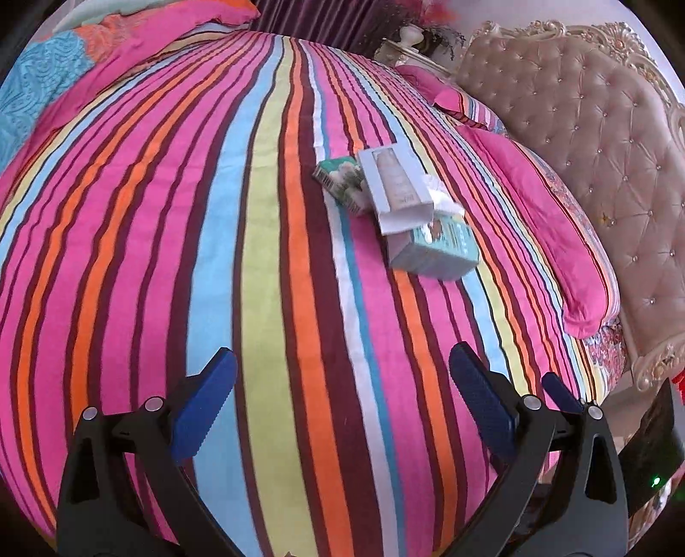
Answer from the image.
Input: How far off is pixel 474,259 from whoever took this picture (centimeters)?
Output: About 23.6 cm from the camera.
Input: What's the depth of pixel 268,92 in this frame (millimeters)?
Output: Looks like 364 mm.
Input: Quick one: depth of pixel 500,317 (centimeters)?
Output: It's 28.3 cm away.
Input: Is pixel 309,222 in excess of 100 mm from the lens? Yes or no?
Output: yes
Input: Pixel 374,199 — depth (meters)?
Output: The depth is 0.202 m.
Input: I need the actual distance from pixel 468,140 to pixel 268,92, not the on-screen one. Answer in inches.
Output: approx 23.8 in
